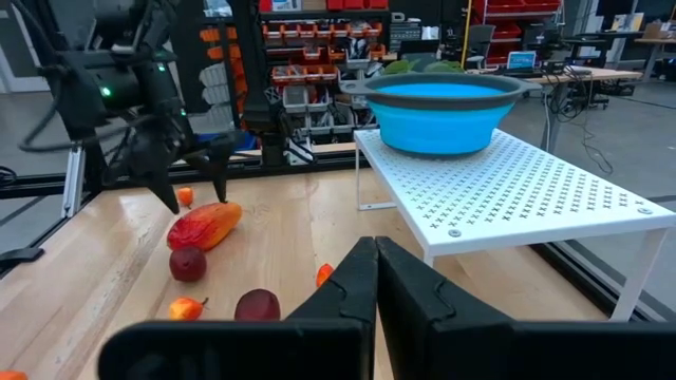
Q: Pick the item nearer the photo's left edge: the blue colander or the fruit at <207, 223>?
A: the fruit
Q: Is there more horizontal room between the fruit at <207, 223> and the right edge of the photo than between it and the left edge?
A: yes
Q: Measuring in pixels up from the bottom edge of the photo, is the blue colander at a greater height than the fruit at <207, 223>?
A: yes
Q: Using top-left origin pixel coordinates, which of the blue colander or the fruit at <207, 223> has the minimum vertical coordinate?
A: the blue colander
